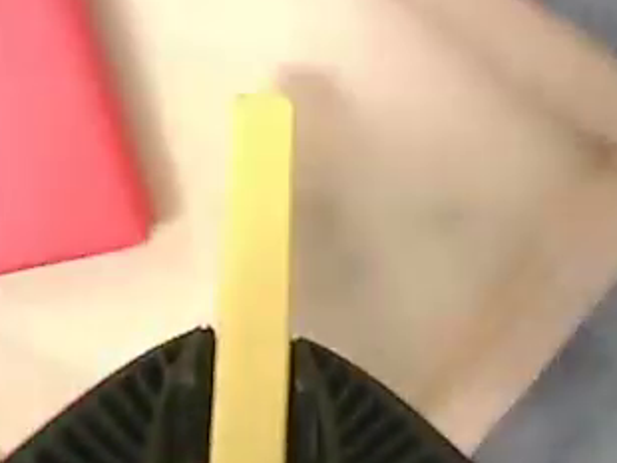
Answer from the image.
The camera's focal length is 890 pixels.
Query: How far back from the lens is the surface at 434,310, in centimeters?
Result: 14.9 centimeters
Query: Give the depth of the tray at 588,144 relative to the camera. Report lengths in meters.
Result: 0.138 meters
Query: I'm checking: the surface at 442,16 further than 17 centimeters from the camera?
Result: no
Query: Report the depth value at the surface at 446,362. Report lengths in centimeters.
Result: 15.1 centimeters
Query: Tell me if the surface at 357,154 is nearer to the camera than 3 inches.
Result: no
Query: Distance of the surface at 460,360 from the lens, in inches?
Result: 5.8 inches
